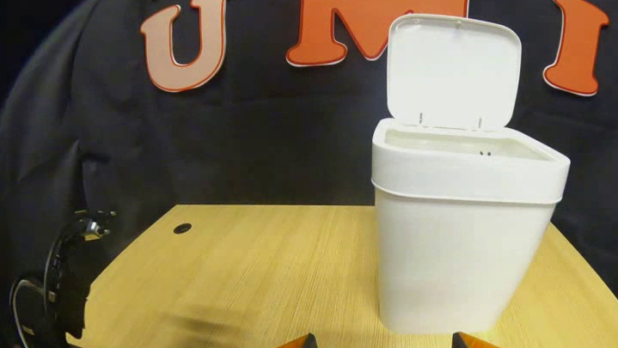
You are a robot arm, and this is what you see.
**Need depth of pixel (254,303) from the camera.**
41.8 centimeters

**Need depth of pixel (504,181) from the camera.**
17.9 centimeters

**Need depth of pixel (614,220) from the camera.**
36.8 centimeters

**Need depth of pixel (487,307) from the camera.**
24.3 centimeters

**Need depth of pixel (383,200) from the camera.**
23.5 centimeters

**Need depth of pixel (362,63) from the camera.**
46.4 centimeters

